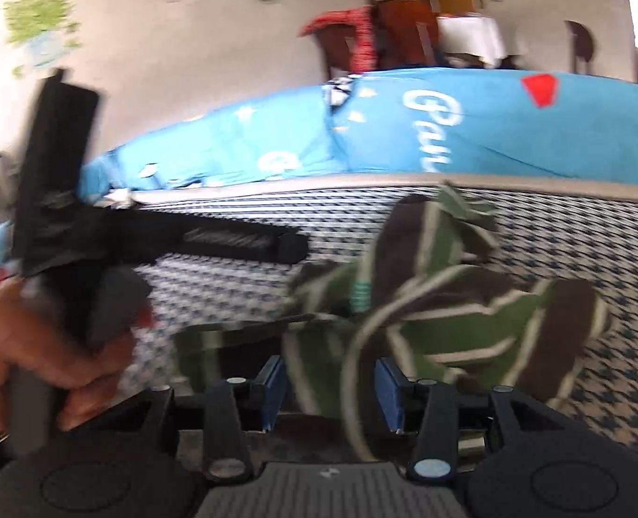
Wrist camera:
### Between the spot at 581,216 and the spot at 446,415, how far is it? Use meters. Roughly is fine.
0.43 meters

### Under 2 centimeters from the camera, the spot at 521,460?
no

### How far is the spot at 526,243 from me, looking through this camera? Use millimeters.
344 millimeters

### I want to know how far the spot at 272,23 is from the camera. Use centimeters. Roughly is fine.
165 centimeters

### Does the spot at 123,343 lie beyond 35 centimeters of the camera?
no

